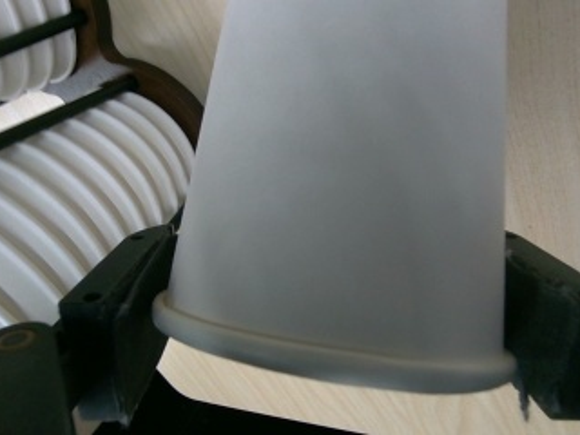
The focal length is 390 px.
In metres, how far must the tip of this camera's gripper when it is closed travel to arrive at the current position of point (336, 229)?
0.05

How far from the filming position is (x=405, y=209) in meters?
0.06

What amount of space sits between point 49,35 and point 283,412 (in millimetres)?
382

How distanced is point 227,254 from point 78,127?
5.51 inches

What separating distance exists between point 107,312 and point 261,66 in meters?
0.05

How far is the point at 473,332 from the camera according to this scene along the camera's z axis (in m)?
0.06

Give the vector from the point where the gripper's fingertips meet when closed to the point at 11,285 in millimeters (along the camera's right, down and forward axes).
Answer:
(-105, 16, 21)

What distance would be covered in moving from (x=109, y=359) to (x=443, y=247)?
0.186ft

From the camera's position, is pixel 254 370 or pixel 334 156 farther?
pixel 254 370

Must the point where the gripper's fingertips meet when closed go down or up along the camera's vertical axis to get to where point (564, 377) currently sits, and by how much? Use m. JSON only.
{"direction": "down", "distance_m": 0.018}

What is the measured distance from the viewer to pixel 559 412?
0.217 feet

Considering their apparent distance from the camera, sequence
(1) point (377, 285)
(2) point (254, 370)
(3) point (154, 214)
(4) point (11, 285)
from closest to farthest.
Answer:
(1) point (377, 285) → (4) point (11, 285) → (3) point (154, 214) → (2) point (254, 370)

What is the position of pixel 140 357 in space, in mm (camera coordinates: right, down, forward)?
(-28, 26, 72)

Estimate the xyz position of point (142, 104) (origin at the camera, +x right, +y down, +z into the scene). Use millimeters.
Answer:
(-74, -57, 195)

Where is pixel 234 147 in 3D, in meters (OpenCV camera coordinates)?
(-0.010, -0.012, 0.070)

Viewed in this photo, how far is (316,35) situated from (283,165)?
0.077ft

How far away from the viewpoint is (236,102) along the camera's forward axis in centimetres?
7.2

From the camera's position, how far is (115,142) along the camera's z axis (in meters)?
0.17

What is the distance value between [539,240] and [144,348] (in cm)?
18.0

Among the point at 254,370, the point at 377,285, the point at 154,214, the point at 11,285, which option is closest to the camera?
the point at 377,285

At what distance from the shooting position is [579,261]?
0.594 ft

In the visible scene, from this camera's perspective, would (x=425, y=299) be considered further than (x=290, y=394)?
No

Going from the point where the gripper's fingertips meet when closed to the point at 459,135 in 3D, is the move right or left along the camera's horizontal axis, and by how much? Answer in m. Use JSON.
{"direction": "right", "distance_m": 0.020}

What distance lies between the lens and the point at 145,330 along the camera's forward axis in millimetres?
73

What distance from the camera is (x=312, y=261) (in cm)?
6.3

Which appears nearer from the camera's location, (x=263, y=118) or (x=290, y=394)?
(x=263, y=118)

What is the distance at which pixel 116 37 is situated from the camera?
7.91 inches
